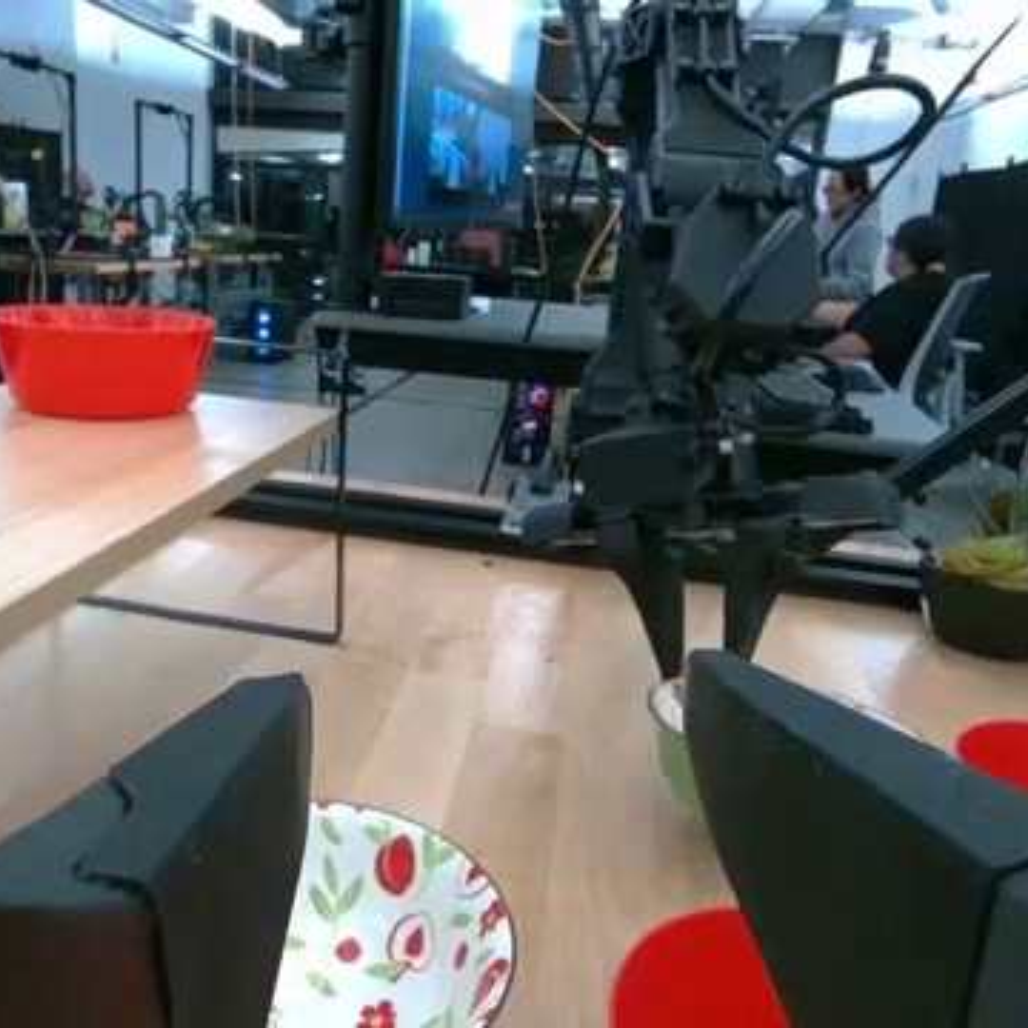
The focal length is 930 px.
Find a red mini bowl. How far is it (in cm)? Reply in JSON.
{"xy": [101, 361], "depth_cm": 44.3}
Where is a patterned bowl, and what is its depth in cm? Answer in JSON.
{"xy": [401, 952], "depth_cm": 30.8}
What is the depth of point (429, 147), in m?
1.18
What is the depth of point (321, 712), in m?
0.50
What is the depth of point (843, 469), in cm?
103.9
